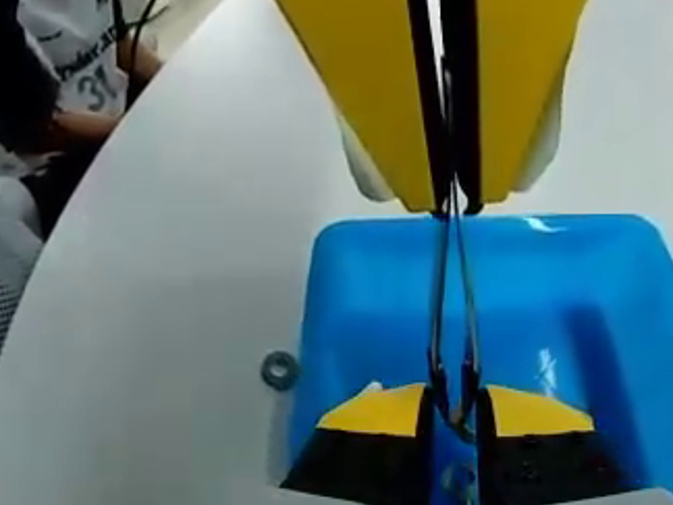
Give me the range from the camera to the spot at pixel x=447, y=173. 60 mm
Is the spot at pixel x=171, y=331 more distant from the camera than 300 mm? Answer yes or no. no
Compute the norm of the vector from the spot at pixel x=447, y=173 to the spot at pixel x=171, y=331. 171 mm
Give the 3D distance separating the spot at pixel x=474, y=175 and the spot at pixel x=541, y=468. 56 mm
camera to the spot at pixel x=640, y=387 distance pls 127 mm
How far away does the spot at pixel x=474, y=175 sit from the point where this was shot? 58 mm
